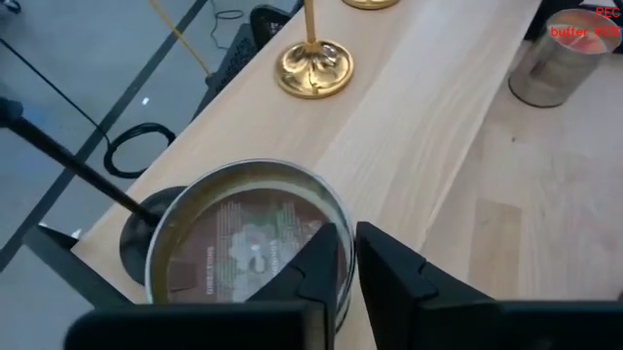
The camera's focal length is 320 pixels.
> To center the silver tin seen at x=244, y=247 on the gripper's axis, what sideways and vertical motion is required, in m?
left by 0.040 m, down by 0.017 m
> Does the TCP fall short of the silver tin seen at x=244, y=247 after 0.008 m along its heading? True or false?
true
